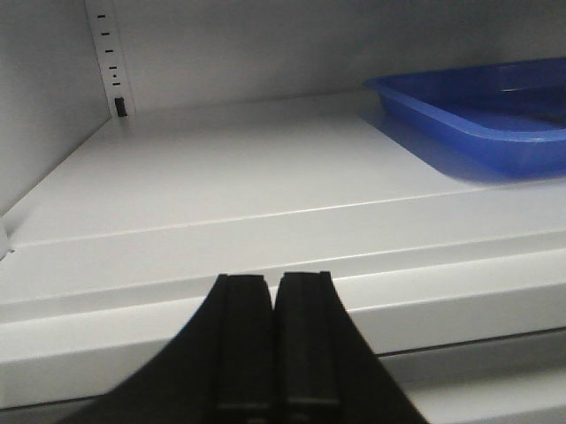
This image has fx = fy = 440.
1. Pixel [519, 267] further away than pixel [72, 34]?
nope
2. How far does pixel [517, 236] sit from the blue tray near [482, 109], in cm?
25.8cm
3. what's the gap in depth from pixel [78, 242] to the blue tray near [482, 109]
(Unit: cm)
18.5cm
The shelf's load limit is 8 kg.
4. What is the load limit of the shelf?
8 kg
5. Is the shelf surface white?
Yes, it is white.
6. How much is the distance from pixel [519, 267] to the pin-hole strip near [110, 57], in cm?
50.4cm
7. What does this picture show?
A mostly bare white shelf with a blue plastic tray at the right, seen past the dark fingers of a gripper.
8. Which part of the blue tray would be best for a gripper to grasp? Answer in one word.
Rim
